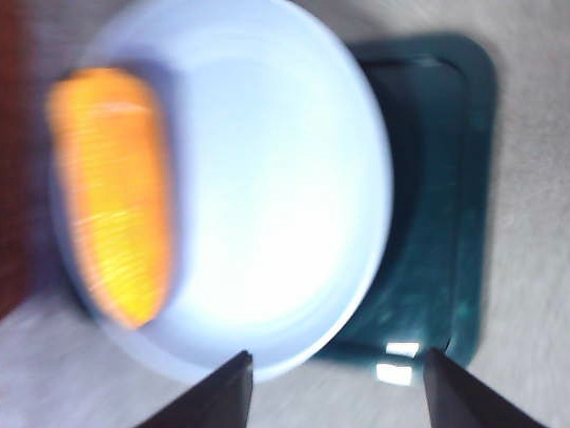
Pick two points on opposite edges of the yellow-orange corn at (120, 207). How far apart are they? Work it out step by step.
Real span ≈ 13.8 cm
Opposite edges: (96, 68), (141, 324)
Span in pixels = √((141 - 96)² + (324 - 68)²) = 260 px
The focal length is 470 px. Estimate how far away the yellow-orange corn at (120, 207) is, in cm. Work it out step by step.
Distance from the camera = focal length × real span / span in pixels = 470 × 13.8 / 260 = 24.9 cm
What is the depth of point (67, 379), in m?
0.34
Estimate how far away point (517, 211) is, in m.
0.21
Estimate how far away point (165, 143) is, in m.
0.27
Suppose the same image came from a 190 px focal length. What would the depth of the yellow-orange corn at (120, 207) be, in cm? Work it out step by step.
Distance from the camera = focal length × real span / span in pixels = 190 × 13.8 / 260 = 10.1 cm
